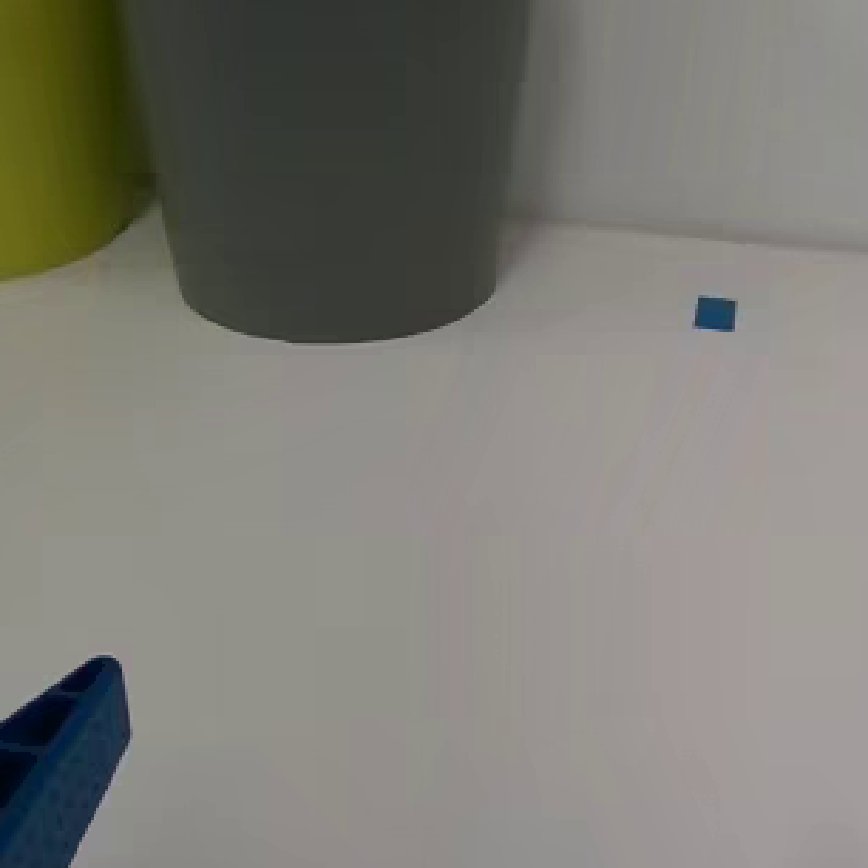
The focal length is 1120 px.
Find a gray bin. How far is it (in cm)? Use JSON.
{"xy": [327, 29], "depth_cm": 42.6}
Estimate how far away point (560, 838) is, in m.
0.26
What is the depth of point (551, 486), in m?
0.40
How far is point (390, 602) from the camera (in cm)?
33.8
